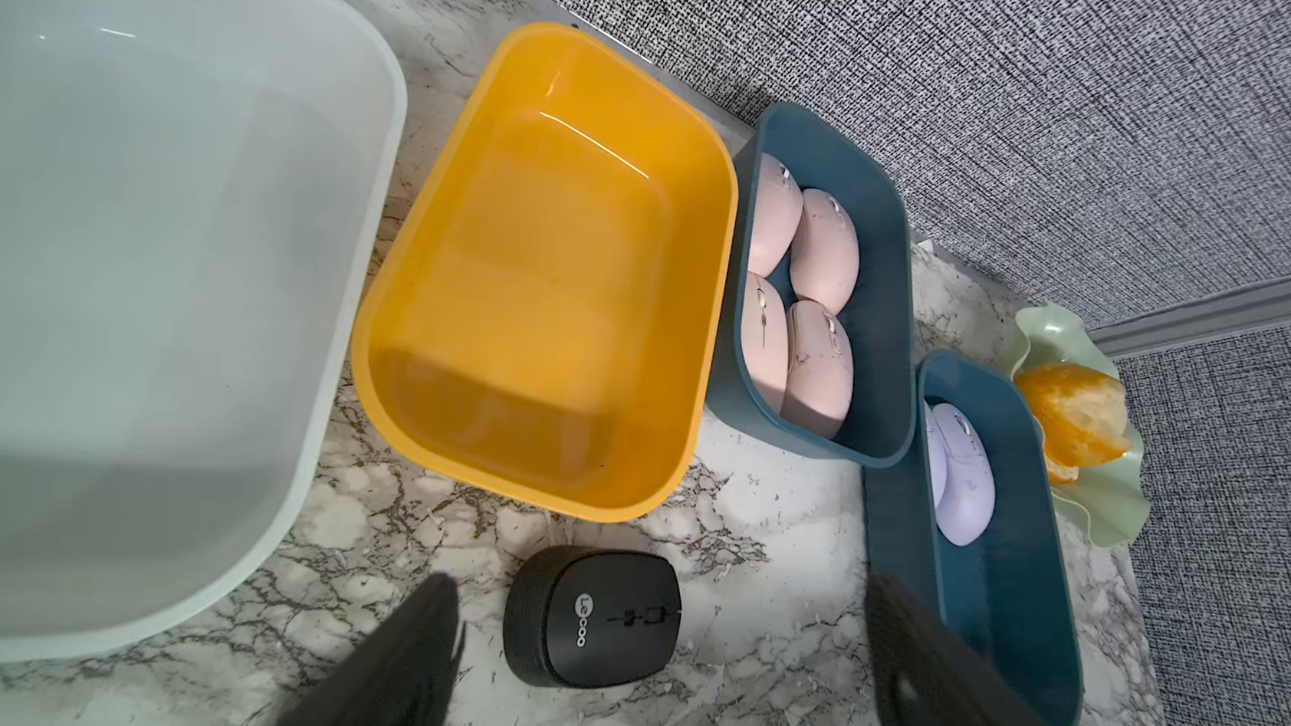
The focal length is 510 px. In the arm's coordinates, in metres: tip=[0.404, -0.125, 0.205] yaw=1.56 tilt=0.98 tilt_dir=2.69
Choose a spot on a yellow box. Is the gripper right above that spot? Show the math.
Yellow box: pixel (555, 316)
Where the gripper would land: (442, 554)
Gap right in the picture ≈ 0.047 m
Gap up in the picture ≈ 0.121 m
Picture right, in the arm's axes = (cos(yaw), sin(yaw)) = (cos(1.56), sin(1.56)) = (0.011, 1.000)
Picture up, in the arm's axes = (-sin(yaw), cos(yaw)) = (-1.000, 0.011)
Move = gap right × picture right + gap up × picture up = 0.047 × (0.011, 1.000) + 0.121 × (-1.000, 0.011) = (-0.120, 0.048) m
New position = tip + move = (0.404, -0.125) + (-0.120, 0.048) = (0.284, -0.077) m
Distance to move = √((-0.120)² + 0.048²) = 0.129 m
Lined up (within 0.02 m)? 0.129 ≥ 0.02, so no
